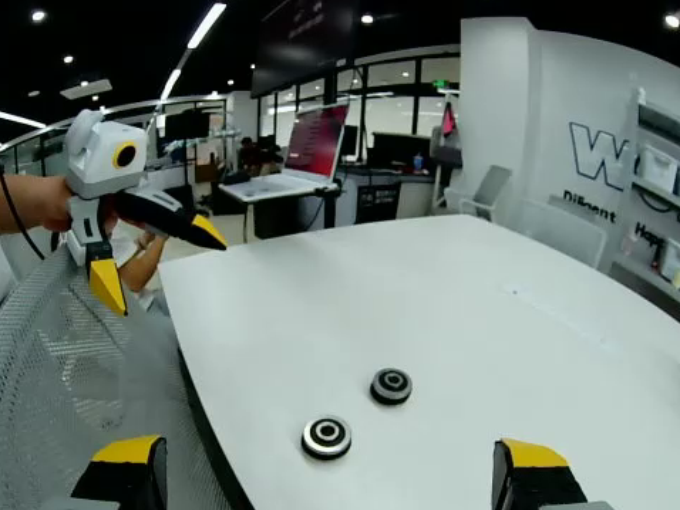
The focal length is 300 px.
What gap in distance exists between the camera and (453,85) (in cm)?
293.2

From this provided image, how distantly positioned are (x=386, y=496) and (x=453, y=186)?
2.631 meters

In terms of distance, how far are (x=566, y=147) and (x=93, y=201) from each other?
2.708 m

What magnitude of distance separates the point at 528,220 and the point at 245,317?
1.274 meters

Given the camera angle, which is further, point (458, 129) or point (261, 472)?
point (458, 129)

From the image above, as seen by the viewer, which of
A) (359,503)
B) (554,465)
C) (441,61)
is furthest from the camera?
(441,61)

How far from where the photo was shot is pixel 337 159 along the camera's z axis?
76.1 cm

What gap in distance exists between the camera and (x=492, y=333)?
41.2 cm

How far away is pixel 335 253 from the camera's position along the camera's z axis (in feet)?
2.111

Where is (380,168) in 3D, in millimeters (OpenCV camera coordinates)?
(315, -682, 2273)

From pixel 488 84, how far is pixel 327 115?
2044 mm

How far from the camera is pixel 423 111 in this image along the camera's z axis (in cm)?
331.7

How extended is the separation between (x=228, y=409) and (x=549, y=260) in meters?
0.973

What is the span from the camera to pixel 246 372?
0.302 m

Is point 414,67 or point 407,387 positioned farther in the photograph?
point 414,67

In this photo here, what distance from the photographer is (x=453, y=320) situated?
0.439m

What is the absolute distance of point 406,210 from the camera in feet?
8.172

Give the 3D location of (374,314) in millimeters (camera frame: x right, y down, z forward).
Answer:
(52, 87, 435)

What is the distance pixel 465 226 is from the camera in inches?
40.10

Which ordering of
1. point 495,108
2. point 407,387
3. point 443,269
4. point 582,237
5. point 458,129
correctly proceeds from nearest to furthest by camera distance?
point 407,387 < point 443,269 < point 582,237 < point 495,108 < point 458,129

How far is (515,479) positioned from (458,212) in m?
2.556

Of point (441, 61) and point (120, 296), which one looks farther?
point (441, 61)

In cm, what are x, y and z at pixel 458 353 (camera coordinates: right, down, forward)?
(16.0, 12.7, 36.4)
